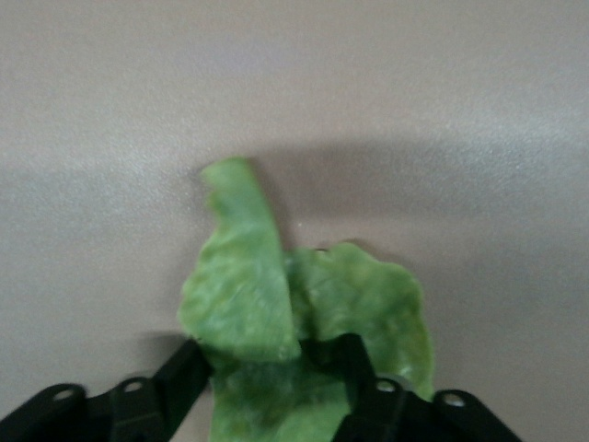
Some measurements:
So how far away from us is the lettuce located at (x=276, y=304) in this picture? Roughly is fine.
~13 centimetres

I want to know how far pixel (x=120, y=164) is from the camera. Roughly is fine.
~14 centimetres

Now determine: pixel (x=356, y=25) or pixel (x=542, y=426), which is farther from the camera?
Pixel (x=542, y=426)

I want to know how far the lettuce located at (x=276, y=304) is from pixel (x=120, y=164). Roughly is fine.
~8 centimetres

